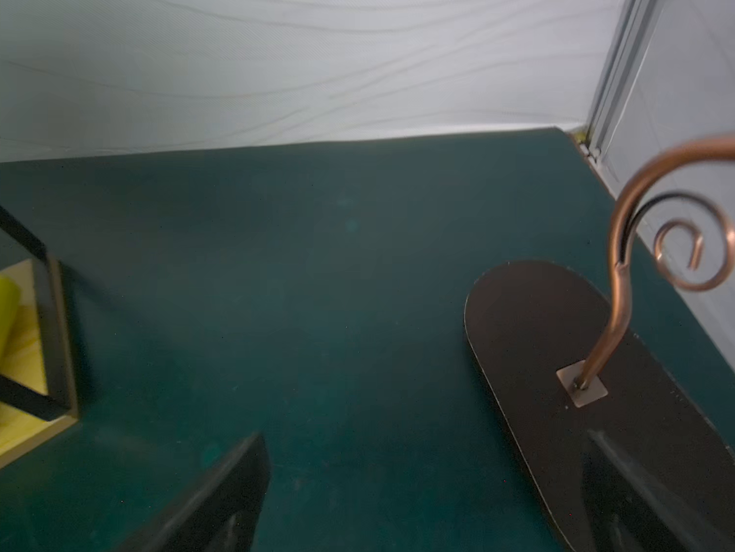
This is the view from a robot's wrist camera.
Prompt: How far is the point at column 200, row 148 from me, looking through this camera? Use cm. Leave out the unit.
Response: 52.2

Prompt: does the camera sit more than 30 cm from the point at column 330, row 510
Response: No

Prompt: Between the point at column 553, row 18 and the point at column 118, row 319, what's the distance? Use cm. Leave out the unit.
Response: 56.5

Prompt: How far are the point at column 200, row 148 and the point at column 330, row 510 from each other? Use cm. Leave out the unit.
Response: 49.2

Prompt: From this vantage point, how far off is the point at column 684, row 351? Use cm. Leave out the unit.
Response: 23.4

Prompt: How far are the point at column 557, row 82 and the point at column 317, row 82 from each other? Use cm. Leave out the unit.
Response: 33.2

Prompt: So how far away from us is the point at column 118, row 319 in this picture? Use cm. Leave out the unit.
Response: 33.0

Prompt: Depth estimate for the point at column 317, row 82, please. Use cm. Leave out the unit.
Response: 45.7

